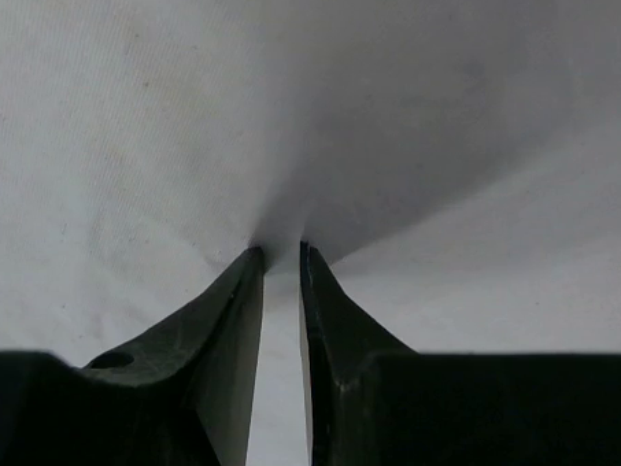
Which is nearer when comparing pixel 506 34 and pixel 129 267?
pixel 506 34

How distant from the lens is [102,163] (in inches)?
4.98

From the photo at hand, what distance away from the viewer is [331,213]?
13.9cm

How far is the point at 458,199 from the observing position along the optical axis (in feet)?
0.448

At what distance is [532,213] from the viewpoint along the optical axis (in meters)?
0.140

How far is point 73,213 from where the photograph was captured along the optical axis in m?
0.137

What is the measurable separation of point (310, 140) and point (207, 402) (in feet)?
0.227

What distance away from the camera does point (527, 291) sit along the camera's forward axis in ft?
0.529

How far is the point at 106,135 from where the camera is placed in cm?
12.1

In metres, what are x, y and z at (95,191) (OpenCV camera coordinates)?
(-0.054, -0.010, 0.132)

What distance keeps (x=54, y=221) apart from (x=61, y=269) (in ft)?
0.061

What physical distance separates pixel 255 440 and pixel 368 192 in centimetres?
13.0

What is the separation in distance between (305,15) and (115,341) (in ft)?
0.400

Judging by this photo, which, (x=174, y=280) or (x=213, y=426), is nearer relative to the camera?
(x=213, y=426)

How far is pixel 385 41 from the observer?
108 millimetres

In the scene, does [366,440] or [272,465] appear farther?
[272,465]

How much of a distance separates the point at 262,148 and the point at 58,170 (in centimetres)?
5.0

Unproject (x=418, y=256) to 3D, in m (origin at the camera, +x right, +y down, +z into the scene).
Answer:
(0.030, 0.006, 0.151)

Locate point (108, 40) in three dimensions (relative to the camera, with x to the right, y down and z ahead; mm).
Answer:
(-41, -39, 106)

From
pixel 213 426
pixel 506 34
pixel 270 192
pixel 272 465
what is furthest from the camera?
pixel 272 465

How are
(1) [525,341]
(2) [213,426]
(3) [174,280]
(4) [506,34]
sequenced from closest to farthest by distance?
1. (2) [213,426]
2. (4) [506,34]
3. (3) [174,280]
4. (1) [525,341]

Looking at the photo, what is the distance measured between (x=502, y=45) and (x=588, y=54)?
0.019m

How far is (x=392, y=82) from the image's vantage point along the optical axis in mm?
114
